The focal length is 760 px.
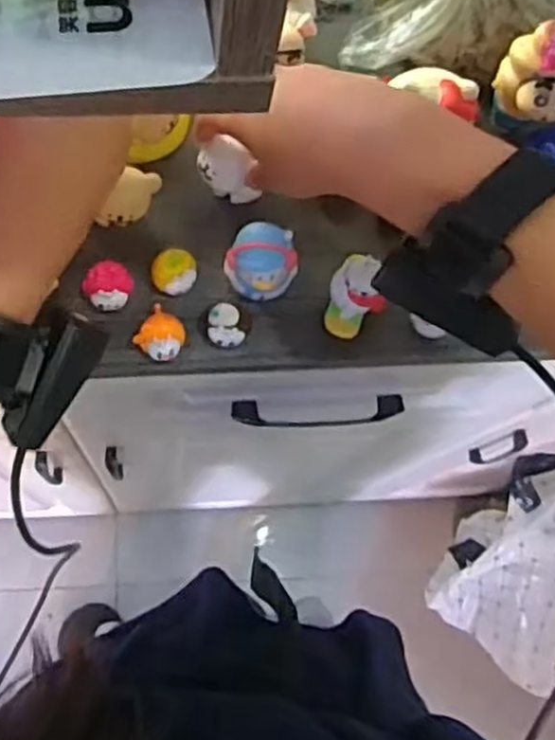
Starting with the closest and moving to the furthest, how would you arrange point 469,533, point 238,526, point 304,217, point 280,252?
point 280,252
point 304,217
point 469,533
point 238,526

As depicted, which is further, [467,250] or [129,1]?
[467,250]

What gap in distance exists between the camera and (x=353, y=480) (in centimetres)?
124.9

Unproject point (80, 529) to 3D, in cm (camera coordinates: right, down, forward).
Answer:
(-34.2, 27.1, 130.6)

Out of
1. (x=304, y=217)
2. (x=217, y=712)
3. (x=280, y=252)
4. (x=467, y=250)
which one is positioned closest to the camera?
(x=467, y=250)

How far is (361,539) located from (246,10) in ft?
4.209

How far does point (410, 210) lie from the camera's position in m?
0.331

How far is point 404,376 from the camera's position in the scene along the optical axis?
0.564 metres

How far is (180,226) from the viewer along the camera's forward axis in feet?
1.592

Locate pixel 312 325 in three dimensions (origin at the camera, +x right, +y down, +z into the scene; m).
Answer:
(0.020, -0.029, 0.473)

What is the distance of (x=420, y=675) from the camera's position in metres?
1.356

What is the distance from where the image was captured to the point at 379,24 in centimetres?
52.6

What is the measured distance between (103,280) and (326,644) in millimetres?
293

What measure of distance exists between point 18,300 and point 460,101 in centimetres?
30.0

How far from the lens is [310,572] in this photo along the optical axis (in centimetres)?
141.1

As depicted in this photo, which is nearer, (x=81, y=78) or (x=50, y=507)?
(x=81, y=78)

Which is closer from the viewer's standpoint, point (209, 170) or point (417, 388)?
point (209, 170)

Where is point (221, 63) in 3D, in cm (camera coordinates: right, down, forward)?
(-1.4, -7.8, 18.4)

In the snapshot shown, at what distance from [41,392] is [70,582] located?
3.497ft

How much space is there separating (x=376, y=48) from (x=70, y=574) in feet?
3.608

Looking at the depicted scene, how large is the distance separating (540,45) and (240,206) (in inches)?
8.07

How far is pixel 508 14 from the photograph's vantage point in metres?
0.499

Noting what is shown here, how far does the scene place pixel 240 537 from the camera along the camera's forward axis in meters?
1.435
